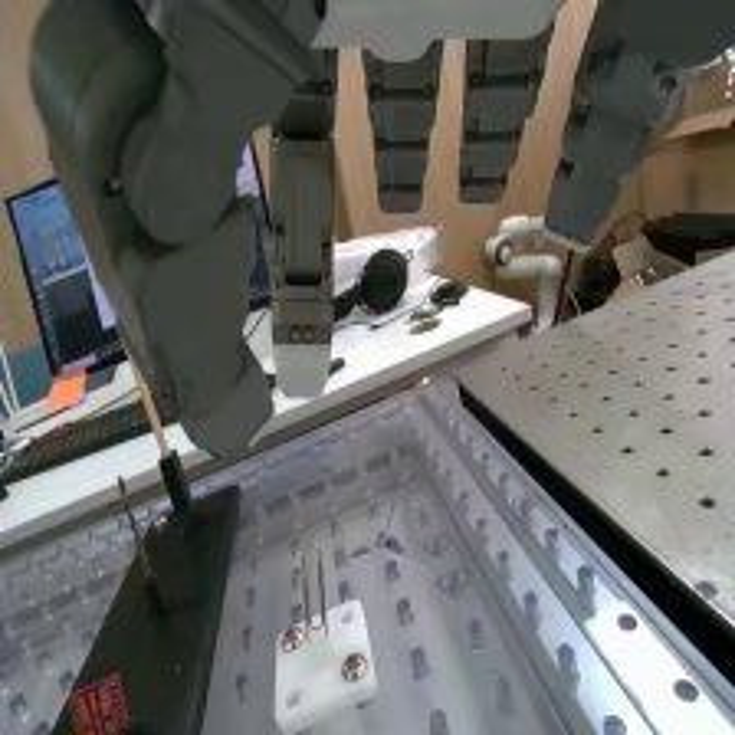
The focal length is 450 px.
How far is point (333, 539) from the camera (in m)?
0.259
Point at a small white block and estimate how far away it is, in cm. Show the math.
Pixel: (313, 687)
Edge pixels: (275, 691), (369, 644)
Apparent size = sqrt((369 - 275)^2 + (691 - 644)^2) = 105 px
Actual size: about 3.9 cm
Depth = focal length * actual size / apparent size = 450 * 3.9 / 105 = 16.7 cm
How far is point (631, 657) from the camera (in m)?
0.153
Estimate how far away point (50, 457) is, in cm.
79.8
